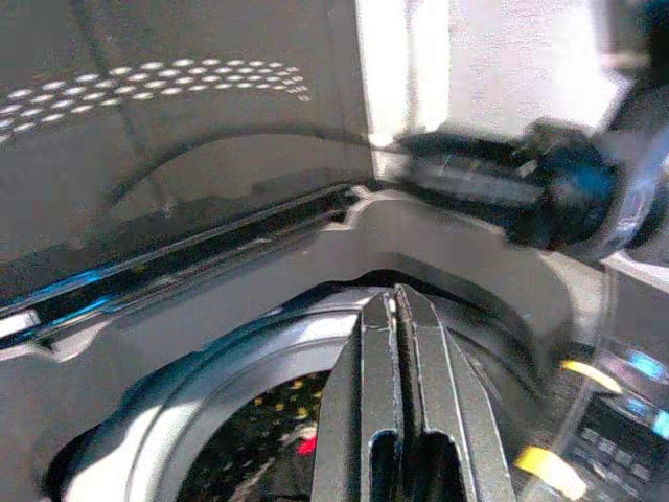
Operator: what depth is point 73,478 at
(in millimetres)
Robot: 346mm
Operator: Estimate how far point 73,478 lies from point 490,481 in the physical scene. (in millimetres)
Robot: 400mm
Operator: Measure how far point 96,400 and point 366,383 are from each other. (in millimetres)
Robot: 357mm
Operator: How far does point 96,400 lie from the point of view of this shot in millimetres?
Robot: 352mm
